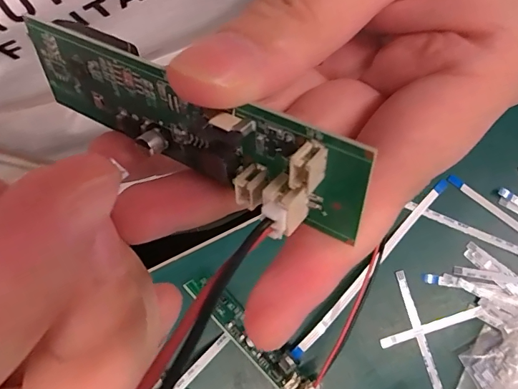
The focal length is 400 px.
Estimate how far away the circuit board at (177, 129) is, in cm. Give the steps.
Edges: (39, 62), (364, 203)
Actual size ≈ 6.8 cm
Apparent size = √((364 − 39)² + (203 − 62)²) = 354 px
Distance from the camera = focal length × actual size ÷ apparent size = 400 × 6.8 ÷ 354 = 7.7 cm
